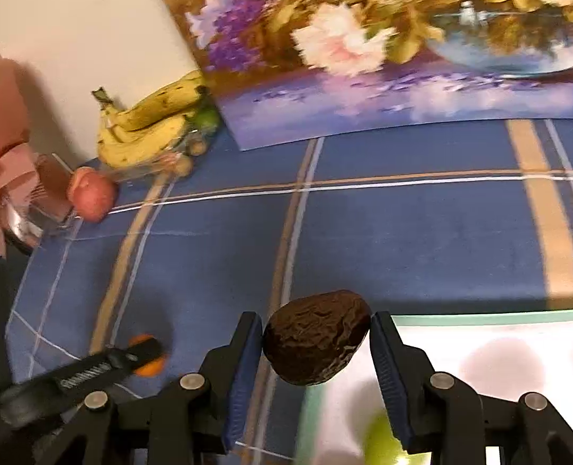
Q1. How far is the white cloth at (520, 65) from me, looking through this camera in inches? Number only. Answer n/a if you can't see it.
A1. n/a

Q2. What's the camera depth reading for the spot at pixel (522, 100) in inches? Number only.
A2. 8.8

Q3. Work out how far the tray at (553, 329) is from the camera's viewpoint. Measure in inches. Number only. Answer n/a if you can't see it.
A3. 5.8

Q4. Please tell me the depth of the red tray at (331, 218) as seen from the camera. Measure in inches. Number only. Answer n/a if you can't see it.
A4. n/a

